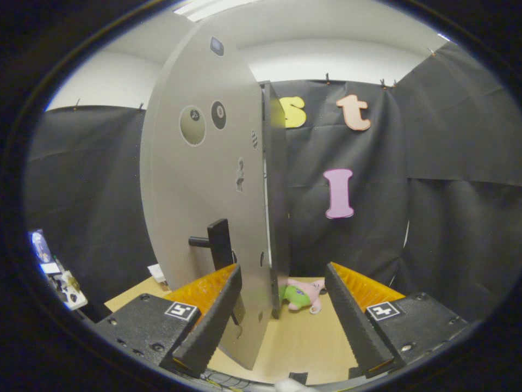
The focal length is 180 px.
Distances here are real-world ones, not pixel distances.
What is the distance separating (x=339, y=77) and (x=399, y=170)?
73.7 cm

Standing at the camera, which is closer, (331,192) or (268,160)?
(268,160)

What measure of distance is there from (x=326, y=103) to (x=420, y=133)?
0.553 metres

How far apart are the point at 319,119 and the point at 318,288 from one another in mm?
981

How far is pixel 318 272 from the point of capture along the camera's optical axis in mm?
942

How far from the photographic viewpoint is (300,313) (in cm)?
56.1

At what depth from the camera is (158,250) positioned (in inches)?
5.00

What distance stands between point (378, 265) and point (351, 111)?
105.2cm

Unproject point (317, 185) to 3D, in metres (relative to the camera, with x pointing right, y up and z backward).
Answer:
(0.289, 0.065, -0.888)

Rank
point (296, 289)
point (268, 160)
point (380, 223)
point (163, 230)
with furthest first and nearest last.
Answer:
1. point (380, 223)
2. point (296, 289)
3. point (268, 160)
4. point (163, 230)

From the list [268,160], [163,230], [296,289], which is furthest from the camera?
[296,289]

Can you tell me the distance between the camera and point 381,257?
2.695ft

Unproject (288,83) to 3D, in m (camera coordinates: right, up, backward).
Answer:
(0.137, 0.788, -0.865)

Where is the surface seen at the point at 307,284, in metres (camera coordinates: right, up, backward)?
(0.185, -0.427, -0.647)

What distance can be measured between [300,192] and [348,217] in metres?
0.304

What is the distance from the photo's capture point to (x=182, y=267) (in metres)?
0.146

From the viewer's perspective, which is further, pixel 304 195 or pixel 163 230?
pixel 304 195

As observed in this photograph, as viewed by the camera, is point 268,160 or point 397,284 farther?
point 397,284

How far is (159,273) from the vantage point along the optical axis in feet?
2.402

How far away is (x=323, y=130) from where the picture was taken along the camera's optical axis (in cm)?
85.2

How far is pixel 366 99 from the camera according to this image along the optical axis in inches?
29.57

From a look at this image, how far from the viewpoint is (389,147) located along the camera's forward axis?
75.2 centimetres

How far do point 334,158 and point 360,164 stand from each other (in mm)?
146
